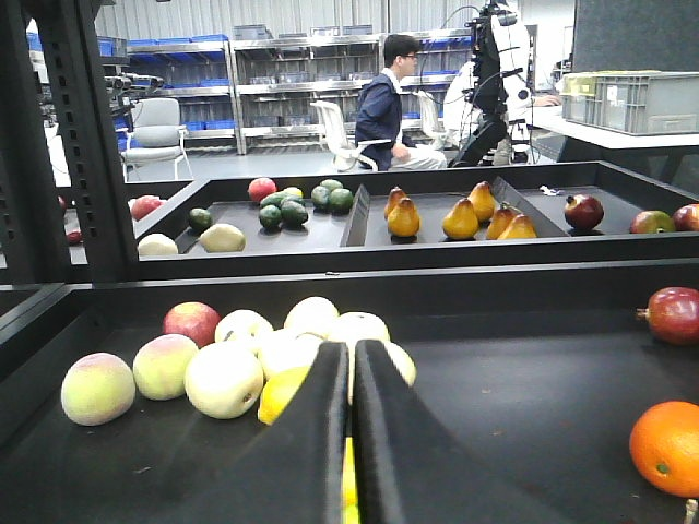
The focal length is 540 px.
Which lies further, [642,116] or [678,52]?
[678,52]

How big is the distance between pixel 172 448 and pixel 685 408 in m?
0.494

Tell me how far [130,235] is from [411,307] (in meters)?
0.480

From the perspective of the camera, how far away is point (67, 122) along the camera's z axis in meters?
0.788

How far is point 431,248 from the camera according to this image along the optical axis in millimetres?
917

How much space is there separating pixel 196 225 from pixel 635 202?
108.6 centimetres

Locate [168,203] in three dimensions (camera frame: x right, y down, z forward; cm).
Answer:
(-43.1, -10.5, 132.2)

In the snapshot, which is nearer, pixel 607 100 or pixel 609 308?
pixel 609 308

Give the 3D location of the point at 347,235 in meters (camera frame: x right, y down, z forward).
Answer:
(0.004, -0.023, 1.106)

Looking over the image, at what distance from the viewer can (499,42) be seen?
2218 millimetres

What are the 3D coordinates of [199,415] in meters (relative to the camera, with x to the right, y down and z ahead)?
(-0.168, 0.195, 0.626)

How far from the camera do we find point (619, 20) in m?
2.838

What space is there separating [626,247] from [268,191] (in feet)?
3.089

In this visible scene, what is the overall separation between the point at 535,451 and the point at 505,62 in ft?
6.568

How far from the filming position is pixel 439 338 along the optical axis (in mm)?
768

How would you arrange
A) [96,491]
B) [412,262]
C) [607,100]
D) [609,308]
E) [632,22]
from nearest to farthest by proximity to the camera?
[96,491] → [609,308] → [412,262] → [607,100] → [632,22]

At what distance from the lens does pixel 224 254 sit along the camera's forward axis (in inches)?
36.89

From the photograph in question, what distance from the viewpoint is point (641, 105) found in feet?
6.475

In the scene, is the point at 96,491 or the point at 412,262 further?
the point at 412,262

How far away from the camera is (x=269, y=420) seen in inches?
22.22

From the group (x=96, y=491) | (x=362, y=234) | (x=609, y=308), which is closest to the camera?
(x=96, y=491)

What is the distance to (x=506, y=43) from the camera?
219.4 centimetres

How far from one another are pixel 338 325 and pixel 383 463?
0.609 meters
